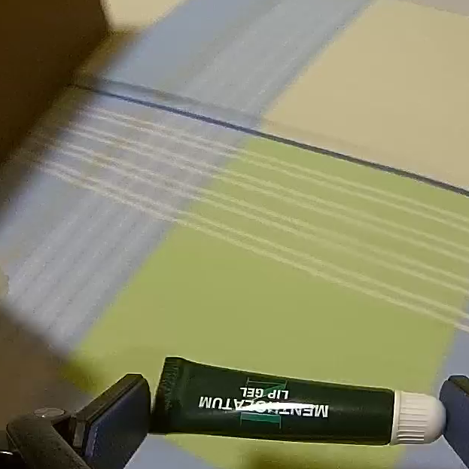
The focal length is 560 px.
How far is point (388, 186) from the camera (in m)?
0.292
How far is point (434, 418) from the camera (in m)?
0.132
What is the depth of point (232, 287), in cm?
26.2
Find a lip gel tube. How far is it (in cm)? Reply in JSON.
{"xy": [275, 409], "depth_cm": 13.5}
